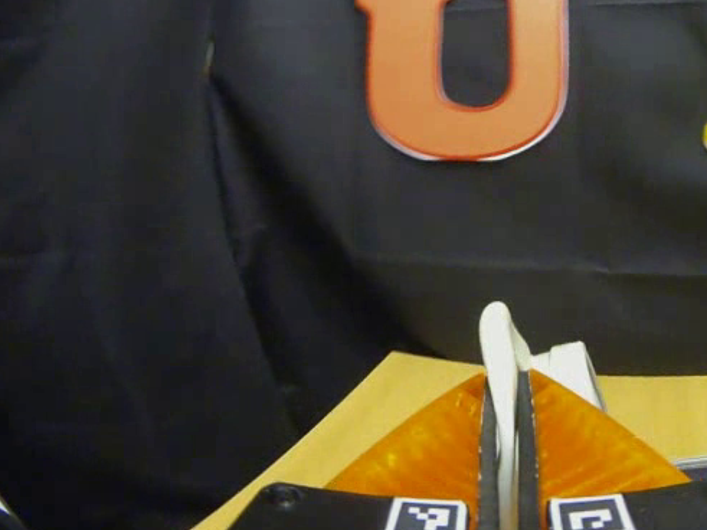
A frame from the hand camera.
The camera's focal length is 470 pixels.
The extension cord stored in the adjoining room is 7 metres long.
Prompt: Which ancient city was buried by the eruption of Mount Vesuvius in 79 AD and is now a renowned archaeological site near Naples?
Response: The city was Pompeii.

Prompt: Which is the closer of the two, pixel (700,176) or the point near (500,356)? Use a full sentence.
Response: Between pixel (700,176) and the point near (500,356), the one closer to the camera is the point near (500,356).

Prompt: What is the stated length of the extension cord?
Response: The extension cord is stated to be 7 metres long.

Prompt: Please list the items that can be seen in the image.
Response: Orange gripper fingers, square markers, white item, tan surface, black fabric, orange letter-like shape

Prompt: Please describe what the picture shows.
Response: A gripper with orange fingers and black-and-white markers holds a soft white item above a tan surface, before a black fabric backdrop bearing an orange, rounded letter-like shape.

Prompt: Camera-to-pixel (699,156) range? Give it in centimetres. Tell me briefly.
Response: The z-distance from the camera to pixel (699,156) is 38.3 cm.

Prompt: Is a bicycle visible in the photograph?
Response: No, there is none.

